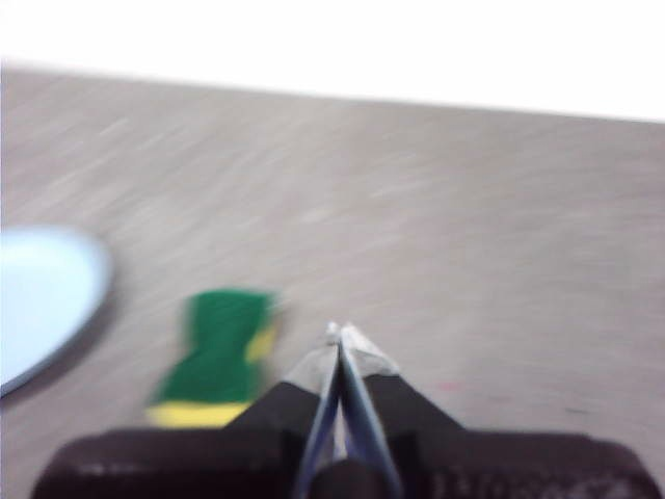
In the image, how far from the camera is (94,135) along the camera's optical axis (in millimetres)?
652

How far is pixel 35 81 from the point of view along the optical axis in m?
0.798

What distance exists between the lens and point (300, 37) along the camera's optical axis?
0.732m

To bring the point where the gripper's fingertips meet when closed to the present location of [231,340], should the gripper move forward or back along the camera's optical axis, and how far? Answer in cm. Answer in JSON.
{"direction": "forward", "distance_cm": 20.3}

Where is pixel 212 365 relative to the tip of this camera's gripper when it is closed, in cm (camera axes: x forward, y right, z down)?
(18.8, -8.8, 5.4)

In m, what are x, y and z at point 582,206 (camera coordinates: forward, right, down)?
(0.528, 0.271, -0.047)

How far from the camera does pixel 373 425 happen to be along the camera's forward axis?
0.272 feet

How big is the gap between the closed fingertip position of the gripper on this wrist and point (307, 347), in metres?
0.247

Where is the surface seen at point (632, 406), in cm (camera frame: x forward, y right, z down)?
(33.5, 20.7, 11.3)

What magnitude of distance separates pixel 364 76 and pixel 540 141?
0.288 m

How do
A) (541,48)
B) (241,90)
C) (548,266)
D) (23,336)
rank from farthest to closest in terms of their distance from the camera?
(241,90)
(541,48)
(548,266)
(23,336)

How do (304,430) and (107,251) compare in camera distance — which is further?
(107,251)

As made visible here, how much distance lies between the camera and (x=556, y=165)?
596 millimetres

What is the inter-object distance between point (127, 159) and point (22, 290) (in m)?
0.241

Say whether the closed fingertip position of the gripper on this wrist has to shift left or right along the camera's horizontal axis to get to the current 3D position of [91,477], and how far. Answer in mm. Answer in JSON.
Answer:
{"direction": "left", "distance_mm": 28}

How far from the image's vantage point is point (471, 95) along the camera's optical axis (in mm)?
735

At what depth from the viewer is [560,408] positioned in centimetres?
33.4

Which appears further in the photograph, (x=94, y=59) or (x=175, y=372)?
(x=94, y=59)

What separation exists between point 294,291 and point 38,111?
560mm

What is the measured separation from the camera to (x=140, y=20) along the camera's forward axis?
0.763 meters

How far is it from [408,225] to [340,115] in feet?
0.928

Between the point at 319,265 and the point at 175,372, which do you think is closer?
the point at 175,372

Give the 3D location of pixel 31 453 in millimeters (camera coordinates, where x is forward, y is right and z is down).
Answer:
(305, -201, 134)

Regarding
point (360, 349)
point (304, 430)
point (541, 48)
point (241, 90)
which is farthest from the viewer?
point (241, 90)

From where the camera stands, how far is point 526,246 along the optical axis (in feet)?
1.551

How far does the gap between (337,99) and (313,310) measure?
0.457m

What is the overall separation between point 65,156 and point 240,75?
12.22 inches
